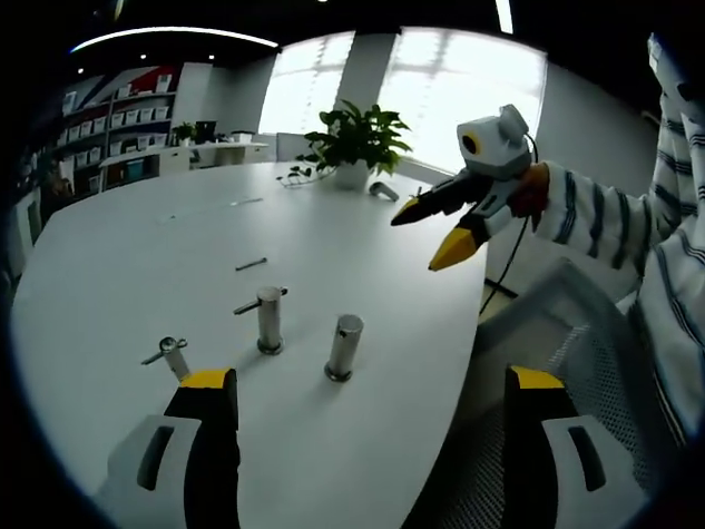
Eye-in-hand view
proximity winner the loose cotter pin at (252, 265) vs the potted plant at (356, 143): the loose cotter pin
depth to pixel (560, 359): 15.6 cm
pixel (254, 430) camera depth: 13.4 cm
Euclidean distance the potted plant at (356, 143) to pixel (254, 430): 91.3 cm
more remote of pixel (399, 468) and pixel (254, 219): pixel (254, 219)
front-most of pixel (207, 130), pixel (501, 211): pixel (501, 211)
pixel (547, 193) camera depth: 19.4 cm
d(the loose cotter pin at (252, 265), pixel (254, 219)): 18.6 cm
